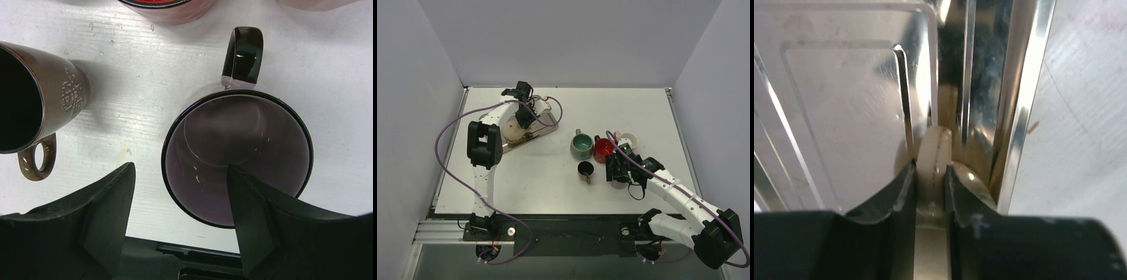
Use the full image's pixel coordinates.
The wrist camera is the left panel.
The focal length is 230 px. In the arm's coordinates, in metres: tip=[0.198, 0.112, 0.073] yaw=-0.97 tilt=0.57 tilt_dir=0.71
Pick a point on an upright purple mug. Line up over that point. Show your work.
Upright purple mug: at (236, 157)
Where the gripper would land: (186, 138)
Offset right in the image ≈ 0.047 m
Offset up in the image ≈ -0.020 m
Image right, in the arm's axes = (cos(yaw), sin(yaw)) = (cos(-0.97), sin(-0.97)) = (0.565, -0.825)
Image up, in the arm's axes = (-sin(yaw), cos(yaw)) = (0.825, 0.565)
Move = offset right × image right + offset up × image up = 0.047 × (0.565, -0.825) + (-0.020) × (0.825, 0.565) = (0.010, -0.050) m
New position = tip + move = (0.198, 0.112) + (0.010, -0.050) = (0.208, 0.062) m
Length of the move = √(0.010² + (-0.050)²) = 0.051 m
Lined up before the move (within 0.02 m)? 0.051 ≥ 0.02, so no
